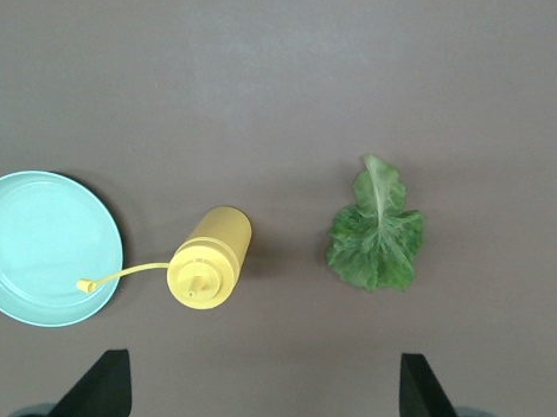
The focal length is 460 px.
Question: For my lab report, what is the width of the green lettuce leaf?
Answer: 0.107 meters.

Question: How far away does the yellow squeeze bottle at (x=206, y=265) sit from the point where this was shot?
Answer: 0.401 meters.

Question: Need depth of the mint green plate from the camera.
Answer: 0.572 meters.

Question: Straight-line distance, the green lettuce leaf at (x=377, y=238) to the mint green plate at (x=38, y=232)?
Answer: 0.422 meters.

